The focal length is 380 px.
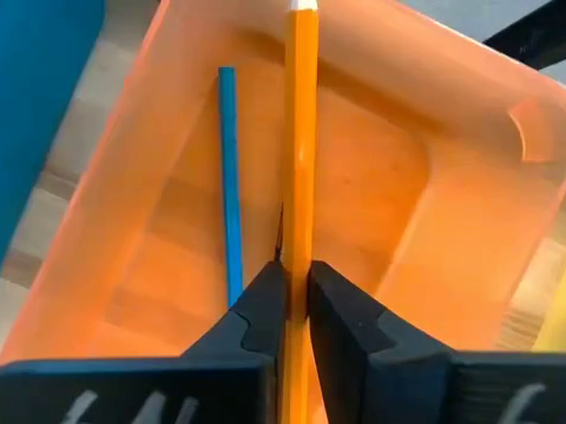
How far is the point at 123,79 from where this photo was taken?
0.164 meters

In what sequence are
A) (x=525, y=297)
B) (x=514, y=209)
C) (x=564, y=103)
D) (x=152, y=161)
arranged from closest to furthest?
(x=564, y=103), (x=514, y=209), (x=152, y=161), (x=525, y=297)

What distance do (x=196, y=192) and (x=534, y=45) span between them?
199mm

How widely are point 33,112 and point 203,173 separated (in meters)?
0.069

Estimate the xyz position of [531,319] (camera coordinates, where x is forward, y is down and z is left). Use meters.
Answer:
(0.192, 0.053, -0.121)

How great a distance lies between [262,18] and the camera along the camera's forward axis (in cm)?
15.8

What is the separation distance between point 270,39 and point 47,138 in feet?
0.341

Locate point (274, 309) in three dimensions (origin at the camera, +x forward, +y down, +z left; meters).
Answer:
(0.075, 0.019, 0.002)

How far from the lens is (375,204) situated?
0.590 feet

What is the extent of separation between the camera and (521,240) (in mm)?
137

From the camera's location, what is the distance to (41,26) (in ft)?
0.387

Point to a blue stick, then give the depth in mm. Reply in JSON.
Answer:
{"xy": [230, 177], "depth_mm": 168}

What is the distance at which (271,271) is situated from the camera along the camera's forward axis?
0.098 metres

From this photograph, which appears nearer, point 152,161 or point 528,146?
point 528,146

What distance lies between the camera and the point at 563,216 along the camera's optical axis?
0.191 m

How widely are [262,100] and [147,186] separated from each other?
0.063 m

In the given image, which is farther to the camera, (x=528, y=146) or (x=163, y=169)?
(x=163, y=169)

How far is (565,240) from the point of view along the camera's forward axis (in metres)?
0.192
